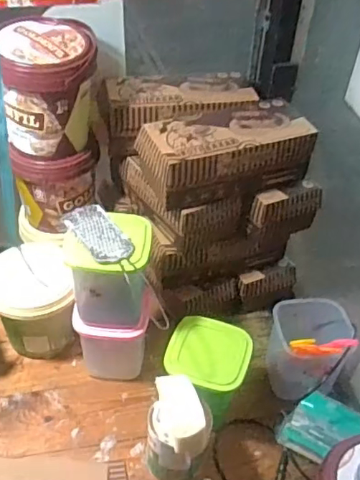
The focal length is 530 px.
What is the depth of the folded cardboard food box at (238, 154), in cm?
67.9
